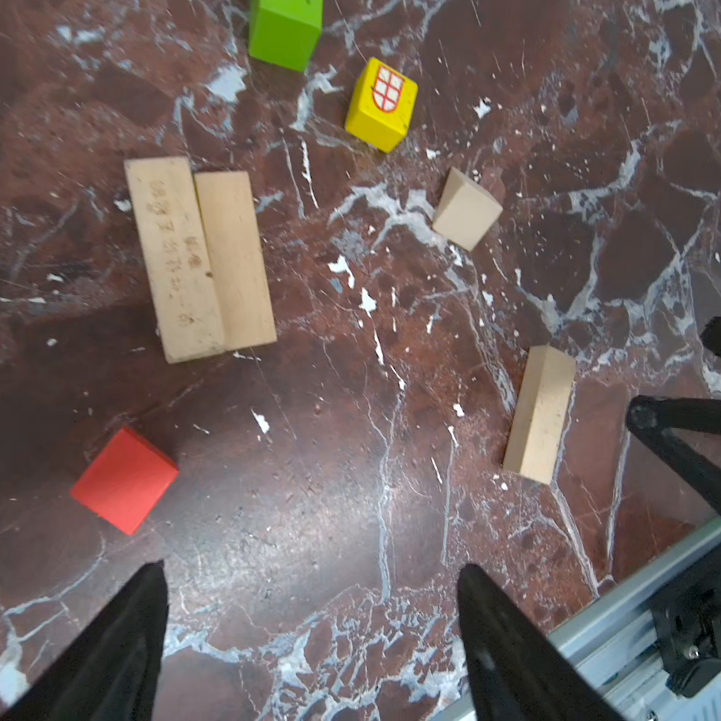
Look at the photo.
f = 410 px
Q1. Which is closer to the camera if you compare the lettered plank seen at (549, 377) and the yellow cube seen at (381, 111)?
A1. In this photo, of the lettered plank seen at (549, 377) and the yellow cube seen at (381, 111), the one closer to the camera is the yellow cube.

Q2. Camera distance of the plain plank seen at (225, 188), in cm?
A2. The camera is separated from the plain plank seen at (225, 188) by 18.6 centimetres.

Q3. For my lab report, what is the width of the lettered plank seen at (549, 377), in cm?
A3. Measured across, the lettered plank seen at (549, 377) comes to 3.0 centimetres.

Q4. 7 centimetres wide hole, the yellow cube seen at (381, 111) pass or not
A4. Yes

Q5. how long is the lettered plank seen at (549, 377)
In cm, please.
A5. A ruler laid along the lettered plank seen at (549, 377) would read about 7.4 centimetres.

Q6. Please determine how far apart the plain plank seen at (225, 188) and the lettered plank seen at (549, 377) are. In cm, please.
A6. Going straight from the plain plank seen at (225, 188) to the lettered plank seen at (549, 377) covers 21.1 centimetres.

